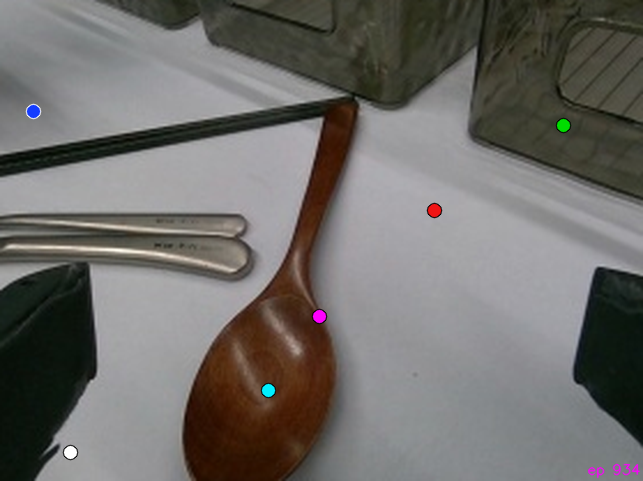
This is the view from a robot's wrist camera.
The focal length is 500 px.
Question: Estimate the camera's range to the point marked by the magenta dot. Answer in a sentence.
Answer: The point marked by the magenta dot sits about 16.0 centimeters away.

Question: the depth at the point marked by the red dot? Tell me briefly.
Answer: 19.8 centimeters.

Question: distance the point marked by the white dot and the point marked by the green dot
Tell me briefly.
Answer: Close to 20.4 centimeters.

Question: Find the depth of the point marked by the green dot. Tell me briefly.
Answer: 19.5 centimeters or so.

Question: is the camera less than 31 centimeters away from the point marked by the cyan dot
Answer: Yes.

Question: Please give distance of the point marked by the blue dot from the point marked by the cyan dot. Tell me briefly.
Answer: Just about 24.0 centimeters.

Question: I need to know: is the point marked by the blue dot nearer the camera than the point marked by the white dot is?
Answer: No.

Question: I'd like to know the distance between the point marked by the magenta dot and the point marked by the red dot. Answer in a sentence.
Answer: The distance is about 6.9 centimeters.

